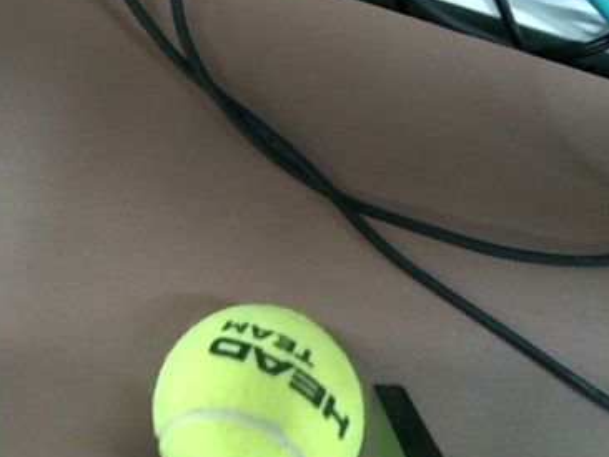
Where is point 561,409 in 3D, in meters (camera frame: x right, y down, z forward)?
(0.099, 0.070, 0.271)

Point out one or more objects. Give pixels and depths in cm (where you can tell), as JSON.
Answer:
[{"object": "yellow-green tennis ball", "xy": [260, 412], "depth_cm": 18.5}, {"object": "loose black cable", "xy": [360, 213]}]

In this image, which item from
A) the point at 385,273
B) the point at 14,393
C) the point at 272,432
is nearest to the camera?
the point at 272,432

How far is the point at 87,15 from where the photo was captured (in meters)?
0.240

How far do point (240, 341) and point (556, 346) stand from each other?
14.2 cm

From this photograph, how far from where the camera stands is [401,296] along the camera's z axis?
260 millimetres

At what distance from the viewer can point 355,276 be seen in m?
0.257

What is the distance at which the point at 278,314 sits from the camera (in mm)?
207

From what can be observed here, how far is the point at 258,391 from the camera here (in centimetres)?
18.6

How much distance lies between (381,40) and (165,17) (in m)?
0.089

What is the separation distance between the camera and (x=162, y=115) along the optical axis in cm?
24.5

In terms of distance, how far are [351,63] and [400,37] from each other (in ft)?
0.078

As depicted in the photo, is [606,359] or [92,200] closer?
[92,200]

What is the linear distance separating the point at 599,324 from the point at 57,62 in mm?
240

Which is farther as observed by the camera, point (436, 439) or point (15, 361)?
point (436, 439)

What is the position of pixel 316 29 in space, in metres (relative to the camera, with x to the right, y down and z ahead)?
(0.005, -0.081, 0.258)

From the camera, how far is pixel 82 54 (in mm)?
239

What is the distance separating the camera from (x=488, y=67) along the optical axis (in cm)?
27.2
